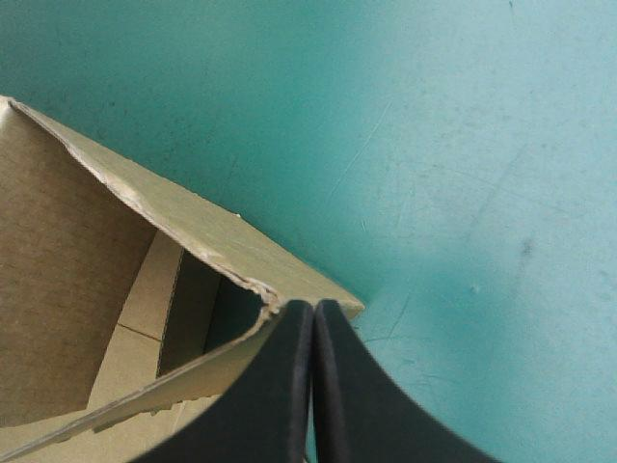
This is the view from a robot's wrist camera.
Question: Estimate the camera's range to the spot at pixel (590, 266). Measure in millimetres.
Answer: The spot at pixel (590, 266) is at a depth of 260 mm.

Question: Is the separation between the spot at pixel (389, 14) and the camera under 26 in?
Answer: Yes.

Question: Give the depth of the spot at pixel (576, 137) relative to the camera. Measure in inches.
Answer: From where the picture was taken, the spot at pixel (576, 137) is about 10.6 in away.

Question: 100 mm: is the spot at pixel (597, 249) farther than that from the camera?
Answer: Yes.

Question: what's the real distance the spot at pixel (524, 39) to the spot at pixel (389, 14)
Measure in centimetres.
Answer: In the real scene, the spot at pixel (524, 39) and the spot at pixel (389, 14) are separated by 8.3 cm, point to point.

